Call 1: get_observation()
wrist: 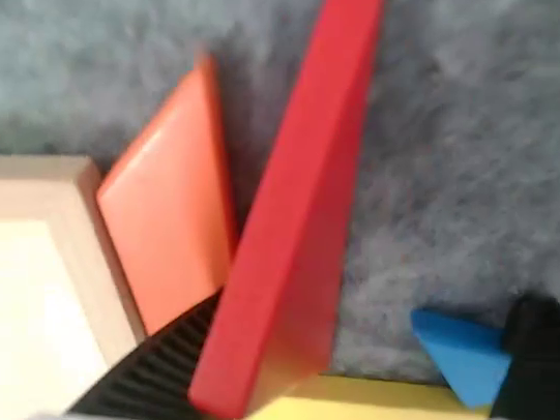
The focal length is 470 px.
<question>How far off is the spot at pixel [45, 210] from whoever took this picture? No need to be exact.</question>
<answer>In camera coordinates, the spot at pixel [45, 210] has a depth of 0.09 meters.</answer>
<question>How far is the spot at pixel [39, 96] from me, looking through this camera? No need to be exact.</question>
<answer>Measured from the camera, the spot at pixel [39, 96] is 0.09 meters away.</answer>
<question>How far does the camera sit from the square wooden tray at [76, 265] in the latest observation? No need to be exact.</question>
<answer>The estimated depth of the square wooden tray at [76, 265] in the latest observation from the camera is 0.10 meters.</answer>
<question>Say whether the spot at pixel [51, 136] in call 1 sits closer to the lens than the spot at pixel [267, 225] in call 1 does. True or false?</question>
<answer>false</answer>
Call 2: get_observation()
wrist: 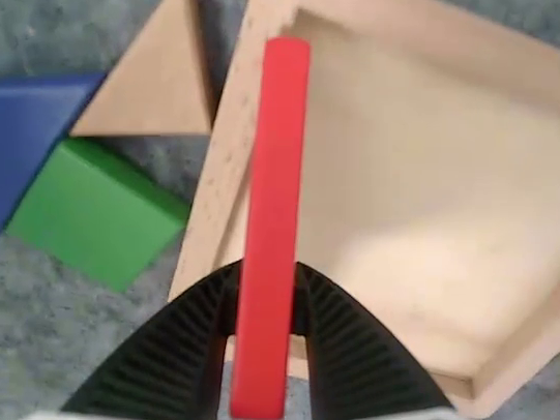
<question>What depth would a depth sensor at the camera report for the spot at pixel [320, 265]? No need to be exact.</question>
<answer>Relative to the camera, the spot at pixel [320, 265] sits at a depth of 0.14 meters.</answer>
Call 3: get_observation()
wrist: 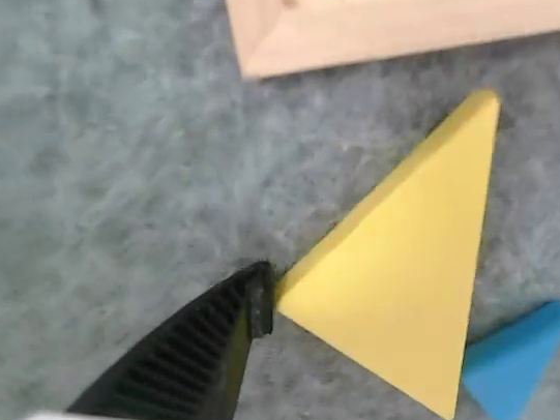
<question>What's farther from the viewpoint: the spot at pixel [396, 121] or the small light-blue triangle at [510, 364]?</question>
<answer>Of the spot at pixel [396, 121] and the small light-blue triangle at [510, 364], the one with the larger depth is the small light-blue triangle at [510, 364].</answer>
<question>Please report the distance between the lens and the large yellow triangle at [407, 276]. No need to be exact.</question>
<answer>In this image, the depth of the large yellow triangle at [407, 276] is roughly 0.11 meters.</answer>
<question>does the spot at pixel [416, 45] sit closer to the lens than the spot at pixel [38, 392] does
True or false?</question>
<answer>true</answer>
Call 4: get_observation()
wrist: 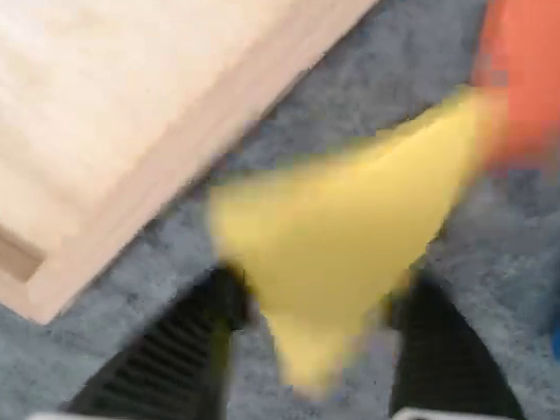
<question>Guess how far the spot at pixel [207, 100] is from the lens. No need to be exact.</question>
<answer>Relative to the camera, the spot at pixel [207, 100] sits at a depth of 0.09 meters.</answer>
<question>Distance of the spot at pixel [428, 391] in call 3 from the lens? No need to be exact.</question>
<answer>Judging by eye, the spot at pixel [428, 391] in call 3 is 0.13 meters from the camera.</answer>
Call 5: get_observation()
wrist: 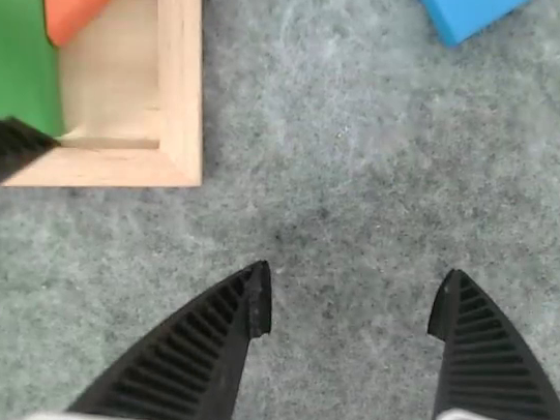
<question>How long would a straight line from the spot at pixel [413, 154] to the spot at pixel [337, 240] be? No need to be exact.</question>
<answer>The Euclidean distance from the spot at pixel [413, 154] to the spot at pixel [337, 240] measures 0.03 meters.</answer>
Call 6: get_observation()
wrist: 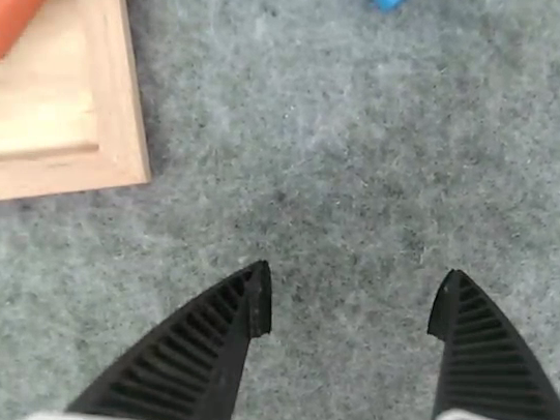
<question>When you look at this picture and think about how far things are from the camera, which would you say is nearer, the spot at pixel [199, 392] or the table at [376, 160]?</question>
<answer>For the spot at pixel [199, 392] versus the table at [376, 160], closer to the camera is the spot at pixel [199, 392].</answer>
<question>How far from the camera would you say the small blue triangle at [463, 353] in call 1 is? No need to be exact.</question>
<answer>The small blue triangle at [463, 353] in call 1 lies at roughly 0.11 meters from the camera.</answer>
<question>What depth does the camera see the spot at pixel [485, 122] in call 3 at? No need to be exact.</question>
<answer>Seen from the camera, the spot at pixel [485, 122] in call 3 lies at a depth of 0.09 meters.</answer>
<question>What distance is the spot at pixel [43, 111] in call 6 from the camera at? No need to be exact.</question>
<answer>Judging by eye, the spot at pixel [43, 111] in call 6 is 0.13 meters from the camera.</answer>
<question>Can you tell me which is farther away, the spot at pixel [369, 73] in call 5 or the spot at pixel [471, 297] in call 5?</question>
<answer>Depth comparison of the spot at pixel [369, 73] in call 5 and the spot at pixel [471, 297] in call 5: the farther is the spot at pixel [369, 73] in call 5.</answer>
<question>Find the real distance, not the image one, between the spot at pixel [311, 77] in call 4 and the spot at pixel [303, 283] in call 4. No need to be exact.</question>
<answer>The direct distance between the spot at pixel [311, 77] in call 4 and the spot at pixel [303, 283] in call 4 works out to 0.05 meters.</answer>
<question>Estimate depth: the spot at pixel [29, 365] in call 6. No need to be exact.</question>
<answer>The camera is separated from the spot at pixel [29, 365] in call 6 by 0.13 meters.</answer>
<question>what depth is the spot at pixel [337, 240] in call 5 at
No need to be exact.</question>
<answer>The distance from the camera to the spot at pixel [337, 240] in call 5 is 0.14 meters.</answer>
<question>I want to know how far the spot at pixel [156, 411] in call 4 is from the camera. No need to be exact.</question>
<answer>Seen from the camera, the spot at pixel [156, 411] in call 4 lies at a depth of 0.08 meters.</answer>
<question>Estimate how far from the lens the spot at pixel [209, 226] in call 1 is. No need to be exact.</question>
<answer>From the lens, the spot at pixel [209, 226] in call 1 is about 0.10 meters away.</answer>
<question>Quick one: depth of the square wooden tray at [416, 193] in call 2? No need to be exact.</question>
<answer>The square wooden tray at [416, 193] in call 2 is at a depth of 0.12 meters.</answer>
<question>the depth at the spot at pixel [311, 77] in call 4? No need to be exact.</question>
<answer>The spot at pixel [311, 77] in call 4 is at a depth of 0.09 meters.</answer>
